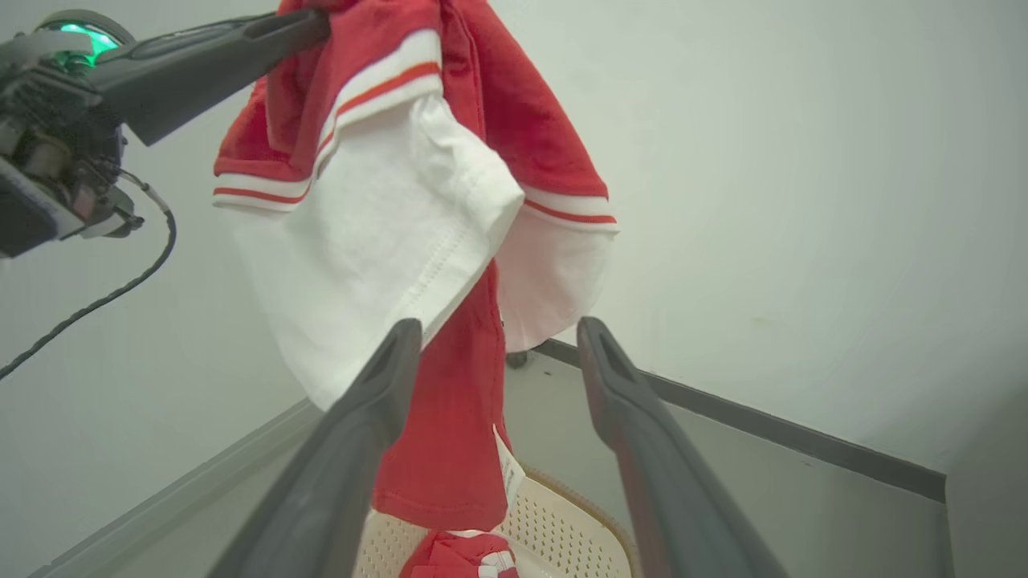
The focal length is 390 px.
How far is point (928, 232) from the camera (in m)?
0.385
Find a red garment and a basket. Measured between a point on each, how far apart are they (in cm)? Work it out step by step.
Red garment: pixel (451, 556), depth ≈ 43.1 cm
Basket: pixel (569, 543), depth ≈ 42.9 cm
Offset in the image plane ≈ 13.3 cm
Depth offset = 43.1 - 42.9 = 0.2 cm
Total distance = √(offset in the image plane² + depth offset²) = √(13.3² + 0.2²) = 13.3 cm
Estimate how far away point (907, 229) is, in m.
0.395
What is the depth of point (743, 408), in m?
0.612
